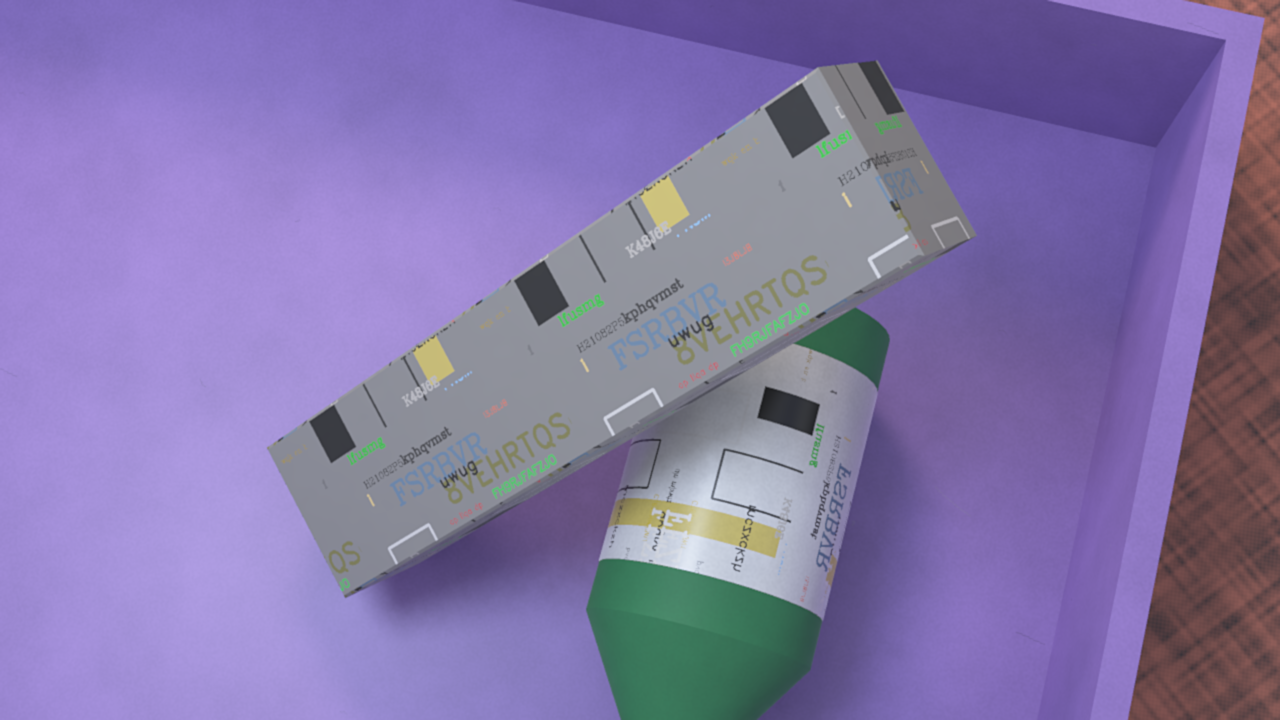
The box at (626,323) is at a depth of 40 cm.
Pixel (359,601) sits 48 cm from the camera.
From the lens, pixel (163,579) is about 49 cm away.
